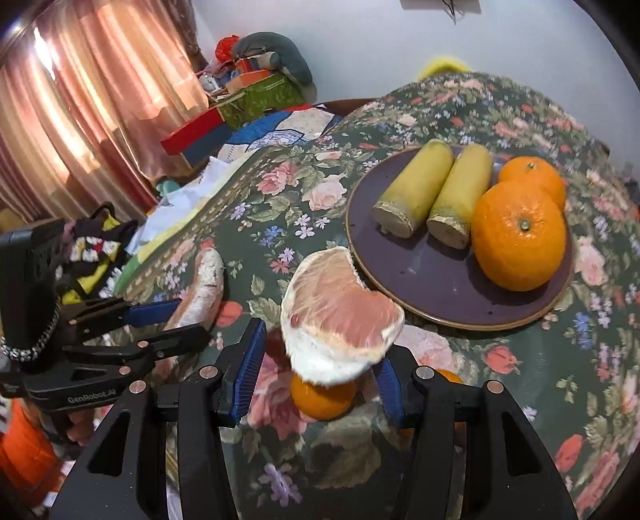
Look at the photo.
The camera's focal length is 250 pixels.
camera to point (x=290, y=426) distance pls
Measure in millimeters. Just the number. 116
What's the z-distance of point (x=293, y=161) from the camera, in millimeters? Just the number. 282
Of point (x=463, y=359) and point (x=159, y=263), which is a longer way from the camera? point (x=159, y=263)
